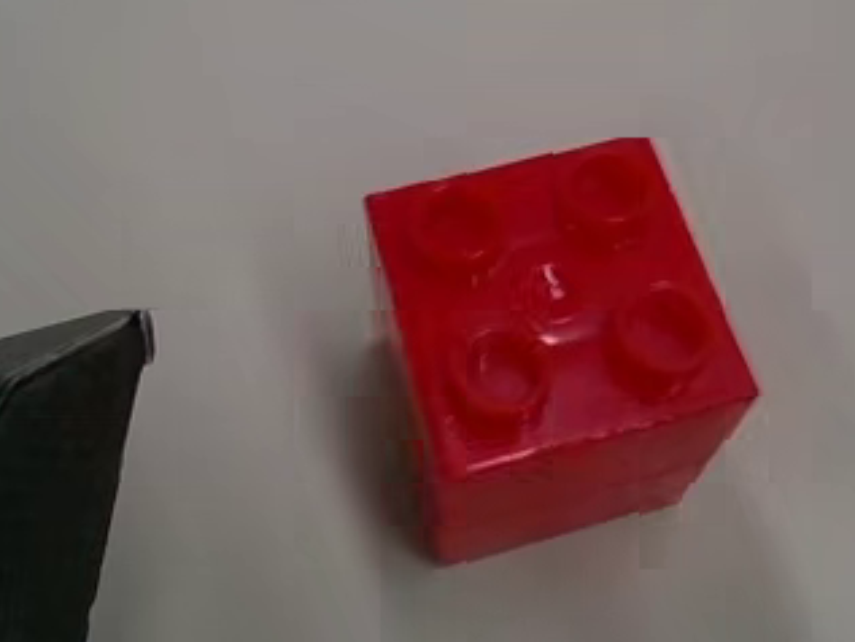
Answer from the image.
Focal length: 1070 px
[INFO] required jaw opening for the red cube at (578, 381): 32 millimeters
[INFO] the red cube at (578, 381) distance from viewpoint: 100 millimeters
